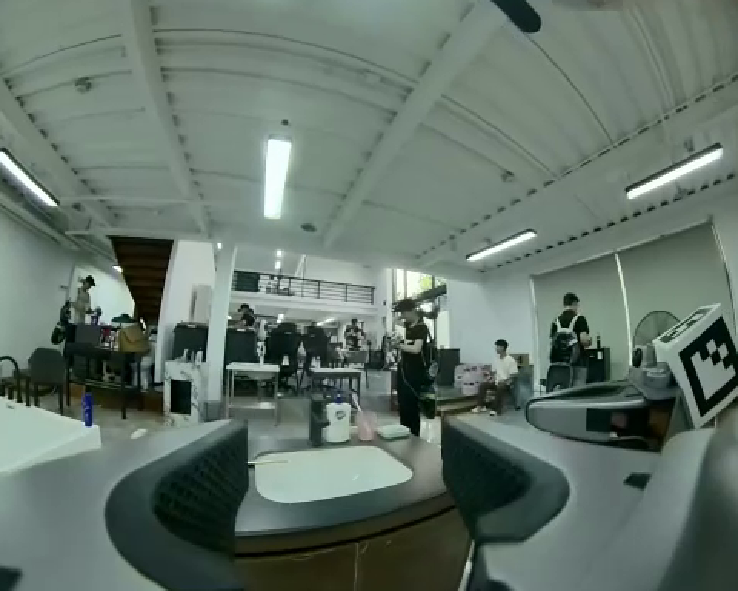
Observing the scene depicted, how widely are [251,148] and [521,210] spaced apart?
3.54m

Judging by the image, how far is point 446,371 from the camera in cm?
533.9

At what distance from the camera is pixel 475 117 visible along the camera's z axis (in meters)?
1.73

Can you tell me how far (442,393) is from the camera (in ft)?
15.12

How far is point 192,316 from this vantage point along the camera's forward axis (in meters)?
4.23

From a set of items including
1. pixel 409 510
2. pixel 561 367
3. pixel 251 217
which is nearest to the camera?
pixel 409 510

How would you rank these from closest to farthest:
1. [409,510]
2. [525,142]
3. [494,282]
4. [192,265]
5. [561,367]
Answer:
[409,510]
[525,142]
[561,367]
[192,265]
[494,282]

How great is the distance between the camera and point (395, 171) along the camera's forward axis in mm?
2514

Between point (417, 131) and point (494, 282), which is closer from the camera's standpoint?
point (417, 131)

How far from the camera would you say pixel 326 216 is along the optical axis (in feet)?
11.29

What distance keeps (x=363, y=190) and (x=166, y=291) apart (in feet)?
11.57

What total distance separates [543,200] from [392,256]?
290.8 centimetres

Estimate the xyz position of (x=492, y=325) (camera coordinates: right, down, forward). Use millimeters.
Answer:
(3031, 708, 5355)

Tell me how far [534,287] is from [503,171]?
11.193ft

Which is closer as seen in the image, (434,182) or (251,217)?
(434,182)

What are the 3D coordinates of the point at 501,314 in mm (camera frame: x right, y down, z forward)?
(3177, 433, 5193)

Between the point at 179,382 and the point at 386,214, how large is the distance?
3.79 metres

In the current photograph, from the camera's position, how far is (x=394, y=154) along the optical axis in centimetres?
200.6

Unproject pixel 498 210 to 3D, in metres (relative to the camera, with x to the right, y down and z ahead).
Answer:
(1.911, -1.261, 3.134)

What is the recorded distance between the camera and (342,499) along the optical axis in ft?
1.56

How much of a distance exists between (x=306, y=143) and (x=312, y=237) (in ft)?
7.20

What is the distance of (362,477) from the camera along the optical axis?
592mm

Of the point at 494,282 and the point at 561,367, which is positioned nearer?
the point at 561,367
